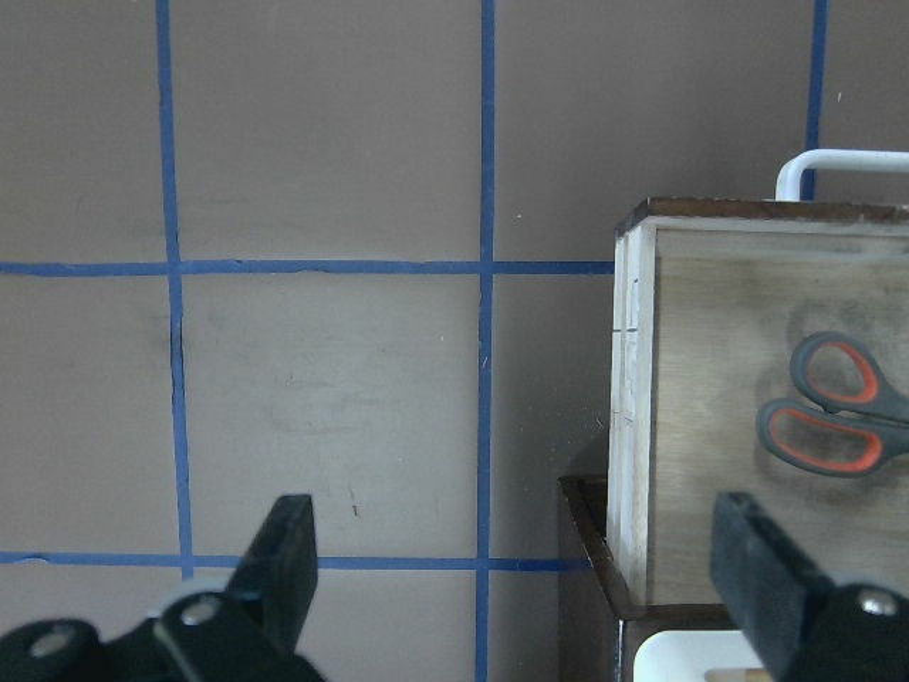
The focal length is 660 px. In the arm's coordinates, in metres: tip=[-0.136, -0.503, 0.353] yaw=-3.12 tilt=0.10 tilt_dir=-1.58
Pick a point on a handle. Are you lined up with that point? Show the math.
Handle: at (882, 441)
Going straight down, the gripper lands at: (490, 343)
Gap right in the picture ≈ 0.228 m
Gap up in the picture ≈ -0.047 m
Picture right, in the arm's axes = (cos(yaw), sin(yaw)) = (cos(-3.12), sin(-3.12)) = (-1.000, -0.022)
Picture up, in the arm's axes = (-sin(yaw), cos(yaw)) = (0.022, -1.000)
Move = gap right · picture right + gap up · picture up = 0.228 · (-1.000, -0.022) + (-0.047) · (0.022, -1.000) = (-0.229, 0.042) m
New position = tip + move = (-0.136, -0.503) + (-0.229, 0.042) = (-0.365, -0.461) m
Distance to move = √((-0.229)² + 0.042²) = 0.233 m
Lined up (within 0.02 m)? 0.233 ≥ 0.02, so no
